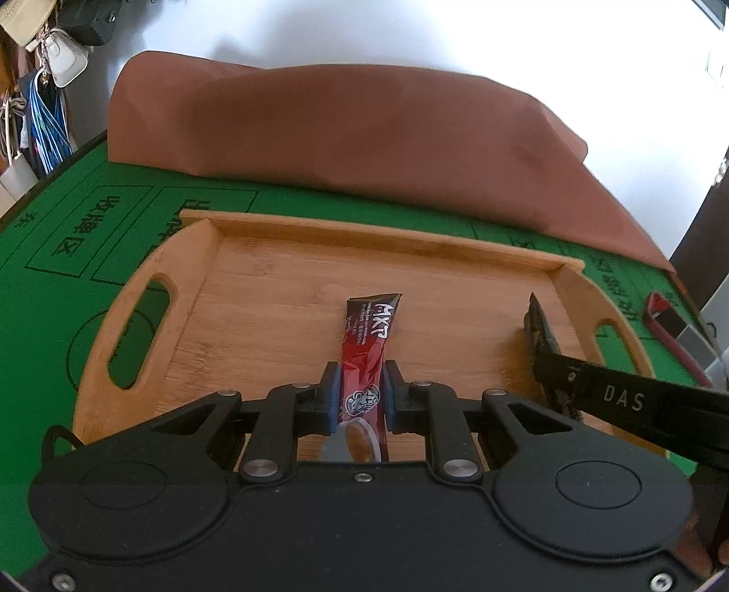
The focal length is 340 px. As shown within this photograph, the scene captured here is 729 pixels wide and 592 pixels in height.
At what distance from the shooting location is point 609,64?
565mm

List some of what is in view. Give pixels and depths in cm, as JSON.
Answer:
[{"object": "bamboo tray", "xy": [291, 282], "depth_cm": 23.6}]

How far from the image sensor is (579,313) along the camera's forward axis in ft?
0.811

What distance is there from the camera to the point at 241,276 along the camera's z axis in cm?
23.3

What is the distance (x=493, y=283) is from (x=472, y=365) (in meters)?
0.090

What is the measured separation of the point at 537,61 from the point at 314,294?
81.8cm

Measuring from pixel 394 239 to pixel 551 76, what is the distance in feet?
2.494

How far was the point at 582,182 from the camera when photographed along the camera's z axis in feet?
1.197

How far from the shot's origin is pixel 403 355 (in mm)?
207

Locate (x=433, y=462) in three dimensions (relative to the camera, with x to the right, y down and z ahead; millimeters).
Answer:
(15, 36, 63)

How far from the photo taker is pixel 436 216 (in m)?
0.350

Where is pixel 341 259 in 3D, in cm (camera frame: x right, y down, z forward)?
(-1.6, -2.2, 26.0)

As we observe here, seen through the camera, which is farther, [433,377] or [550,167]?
[550,167]

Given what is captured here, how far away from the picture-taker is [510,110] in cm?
39.7

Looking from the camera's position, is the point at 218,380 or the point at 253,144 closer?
the point at 218,380

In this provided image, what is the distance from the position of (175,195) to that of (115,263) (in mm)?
114

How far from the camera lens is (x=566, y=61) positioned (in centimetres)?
59.5

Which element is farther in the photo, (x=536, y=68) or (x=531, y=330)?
(x=536, y=68)
